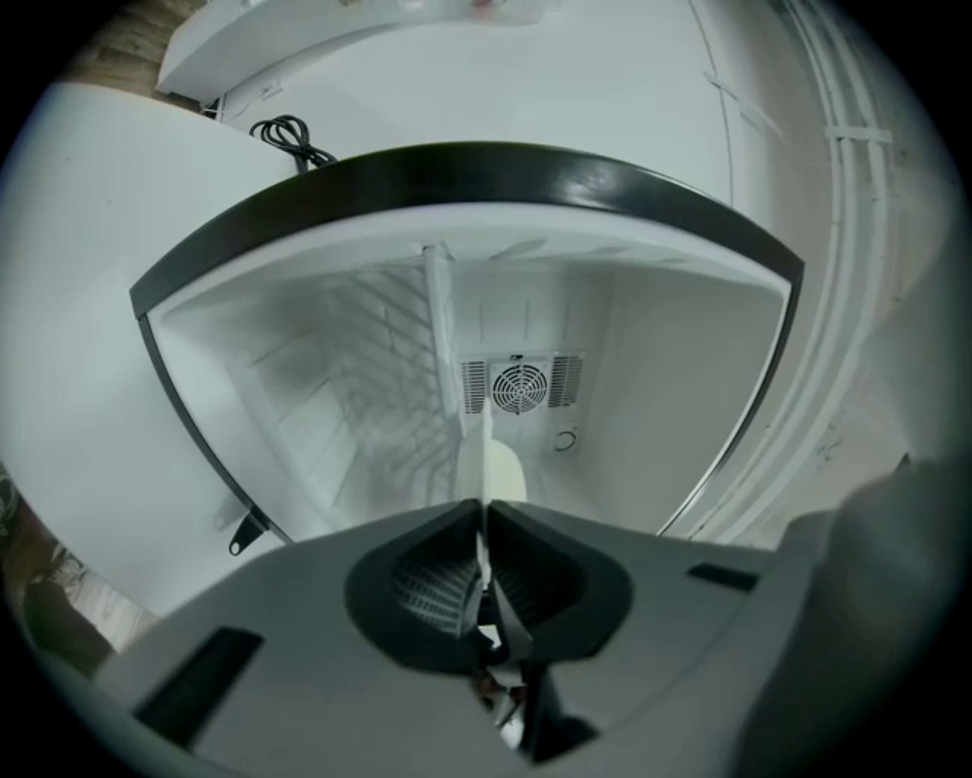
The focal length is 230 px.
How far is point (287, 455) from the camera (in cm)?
17.1
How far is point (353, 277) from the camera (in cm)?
23.5
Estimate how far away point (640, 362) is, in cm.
24.8
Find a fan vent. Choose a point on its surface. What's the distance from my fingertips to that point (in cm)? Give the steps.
Where the fingertips would meet: pixel (501, 494), depth ≈ 11.0 cm
Fan vent: pixel (520, 383), depth ≈ 32.1 cm
Forward = object depth − fingertip depth = 32.1 − 11.0 = 21.1 cm
Right of the fingertips ≈ 4.1 cm
Down from the fingertips ≈ -6.1 cm
Straight-line distance = √(forward² + right² + down²) = √(21.1² + 4.1² + (-6.1)²) = 22.3 cm
